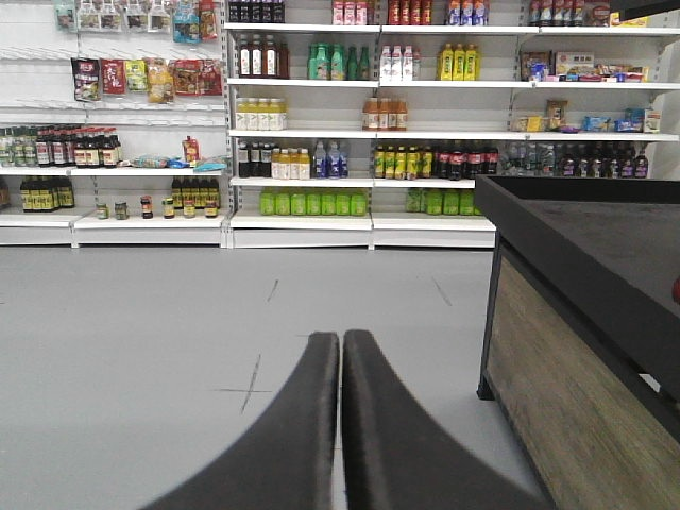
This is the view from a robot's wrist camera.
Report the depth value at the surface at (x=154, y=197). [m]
3.482 m
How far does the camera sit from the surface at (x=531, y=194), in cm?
159.0 cm
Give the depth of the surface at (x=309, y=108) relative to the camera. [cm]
333.3 cm
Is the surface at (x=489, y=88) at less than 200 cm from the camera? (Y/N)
N
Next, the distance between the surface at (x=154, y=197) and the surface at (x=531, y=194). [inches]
102.7 in
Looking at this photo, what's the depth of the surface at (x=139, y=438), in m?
1.515 m
